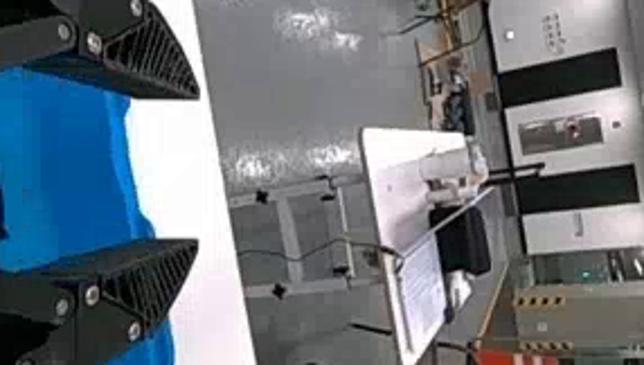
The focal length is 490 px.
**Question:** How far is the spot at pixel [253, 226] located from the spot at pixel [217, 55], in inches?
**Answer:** About 26.6 in.

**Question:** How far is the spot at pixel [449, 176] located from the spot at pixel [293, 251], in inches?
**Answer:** About 20.3 in.

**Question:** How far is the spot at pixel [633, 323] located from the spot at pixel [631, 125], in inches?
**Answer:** About 129.8 in.

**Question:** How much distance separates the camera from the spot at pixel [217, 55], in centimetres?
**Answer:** 190.1 cm or so.

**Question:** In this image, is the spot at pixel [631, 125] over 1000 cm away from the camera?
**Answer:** no

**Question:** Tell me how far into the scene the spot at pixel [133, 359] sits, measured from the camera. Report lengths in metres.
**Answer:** 0.359 m, roughly.

